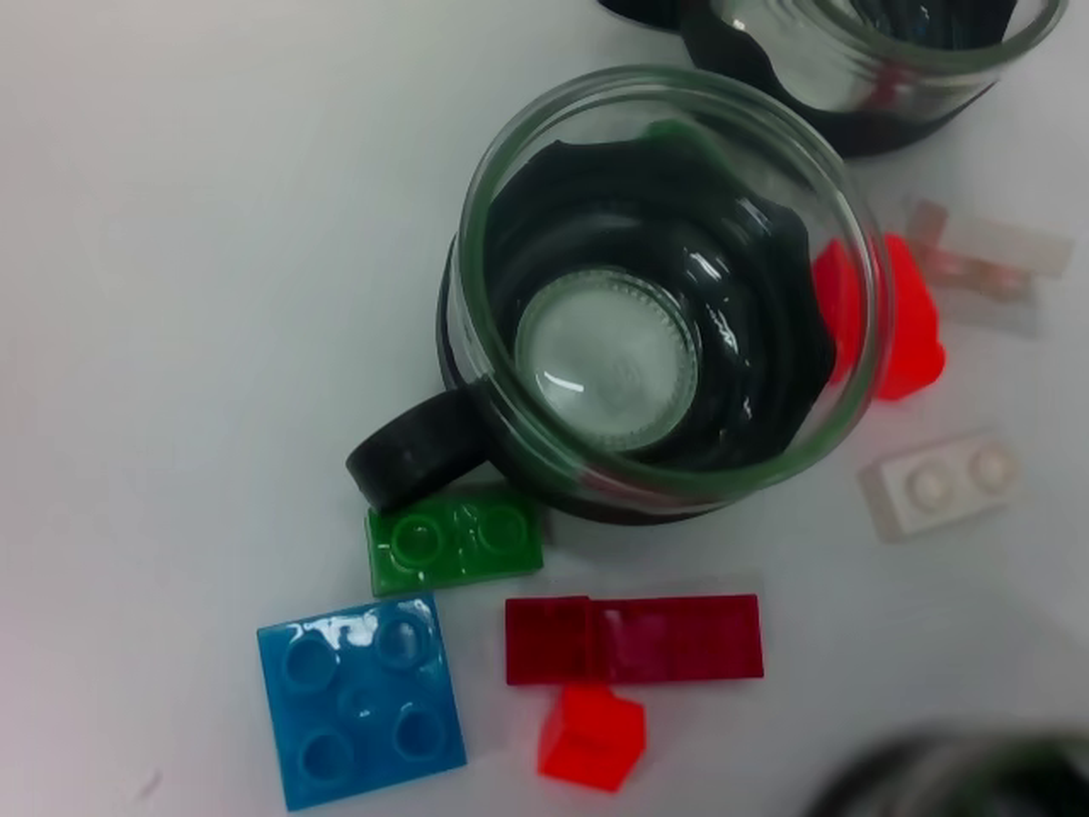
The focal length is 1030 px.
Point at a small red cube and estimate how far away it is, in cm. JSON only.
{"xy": [589, 737], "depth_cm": 18.6}
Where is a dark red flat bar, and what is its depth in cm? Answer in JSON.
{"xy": [632, 639], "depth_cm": 19.5}
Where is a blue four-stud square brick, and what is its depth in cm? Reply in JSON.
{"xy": [361, 698], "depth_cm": 18.4}
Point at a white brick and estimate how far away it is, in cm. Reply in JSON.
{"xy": [938, 484], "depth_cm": 22.0}
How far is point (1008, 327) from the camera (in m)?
0.242
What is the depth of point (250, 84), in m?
0.215
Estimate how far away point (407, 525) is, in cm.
19.2
